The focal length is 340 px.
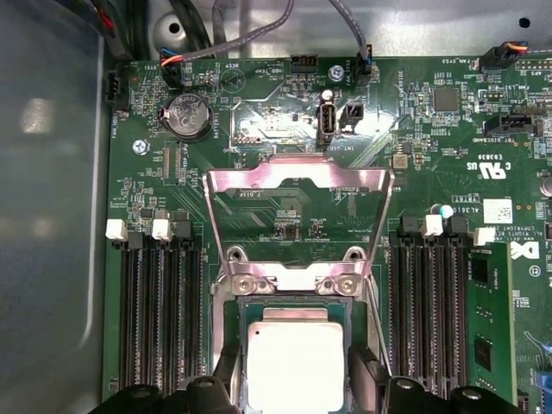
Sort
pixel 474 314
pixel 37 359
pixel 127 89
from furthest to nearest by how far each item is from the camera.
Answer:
pixel 127 89 → pixel 474 314 → pixel 37 359

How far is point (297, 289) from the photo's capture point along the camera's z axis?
0.153m

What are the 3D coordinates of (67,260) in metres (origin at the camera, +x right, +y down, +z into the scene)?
(-0.086, 0.020, 0.140)

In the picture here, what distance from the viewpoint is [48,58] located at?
0.422 ft

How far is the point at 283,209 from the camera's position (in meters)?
0.161

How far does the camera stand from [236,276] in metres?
0.155

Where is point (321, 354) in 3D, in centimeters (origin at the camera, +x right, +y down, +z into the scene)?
(2.0, 6.3, 14.8)

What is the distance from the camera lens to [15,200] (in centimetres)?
11.3

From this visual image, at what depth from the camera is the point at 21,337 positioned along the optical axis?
0.116 m

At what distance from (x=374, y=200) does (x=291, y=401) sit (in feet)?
0.318

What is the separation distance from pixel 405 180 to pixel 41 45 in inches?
6.26

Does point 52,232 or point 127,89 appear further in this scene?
point 127,89

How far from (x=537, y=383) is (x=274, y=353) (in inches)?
4.68

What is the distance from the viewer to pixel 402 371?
0.152m

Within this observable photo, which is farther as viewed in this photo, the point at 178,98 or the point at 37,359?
the point at 178,98

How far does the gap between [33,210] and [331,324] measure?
12.6cm

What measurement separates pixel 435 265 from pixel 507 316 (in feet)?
0.113

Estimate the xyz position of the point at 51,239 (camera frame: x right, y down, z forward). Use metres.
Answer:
(-0.087, 0.011, 0.131)

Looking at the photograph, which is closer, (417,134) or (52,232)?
(52,232)

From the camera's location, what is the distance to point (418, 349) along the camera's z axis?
15.3 cm

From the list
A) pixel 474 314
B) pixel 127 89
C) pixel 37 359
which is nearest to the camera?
pixel 37 359

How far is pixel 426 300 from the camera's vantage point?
0.500ft

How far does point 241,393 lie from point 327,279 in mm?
61
